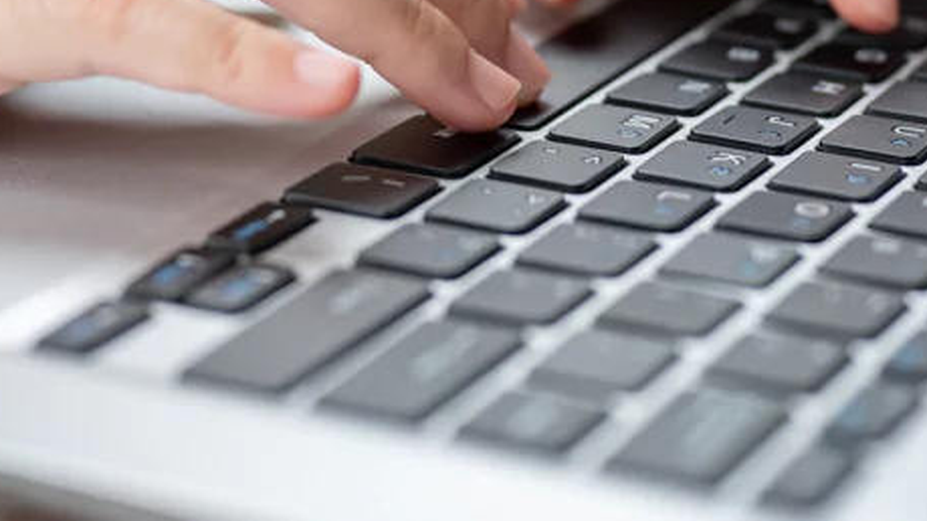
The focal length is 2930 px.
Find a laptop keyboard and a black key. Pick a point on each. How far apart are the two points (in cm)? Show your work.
Laptop keyboard: pixel (734, 217), depth ≈ 47.3 cm
Black key: pixel (310, 332), depth ≈ 42.9 cm
Offset in the image plane ≈ 6.7 cm
Depth offset = 47.3 − 42.9 = 4.4 cm
Total distance = √(offset in the image plane² + depth offset²) = √(6.7² + 4.4²) = 8.0 cm
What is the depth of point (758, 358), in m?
0.419
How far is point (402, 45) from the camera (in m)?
0.502
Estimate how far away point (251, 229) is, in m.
0.469
